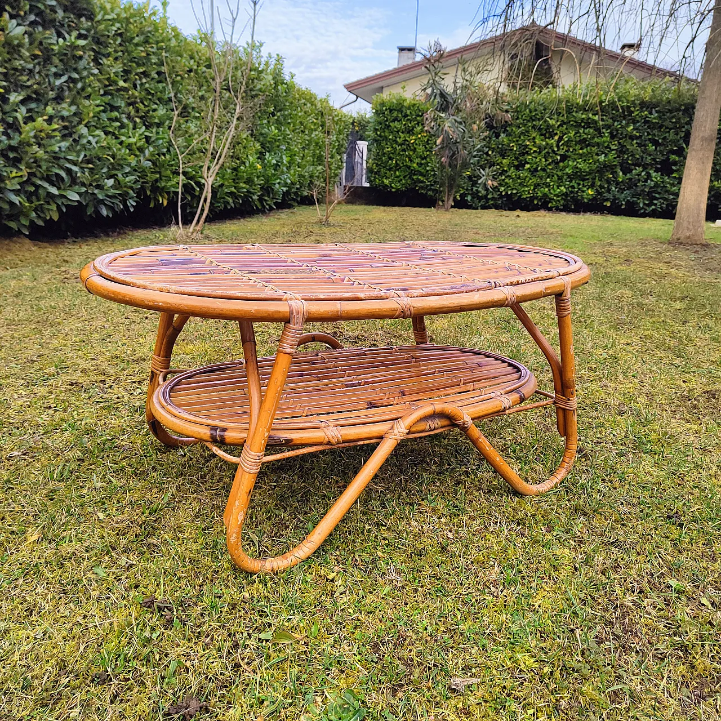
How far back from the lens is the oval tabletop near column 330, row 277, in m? It's roughly 1.188 meters from the lens.
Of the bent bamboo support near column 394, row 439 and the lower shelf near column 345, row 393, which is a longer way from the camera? The lower shelf is farther.
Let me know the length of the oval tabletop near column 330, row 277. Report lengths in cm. About 85.8 centimeters, I think.
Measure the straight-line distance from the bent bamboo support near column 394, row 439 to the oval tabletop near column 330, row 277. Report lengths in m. Best guess: 0.296 meters.
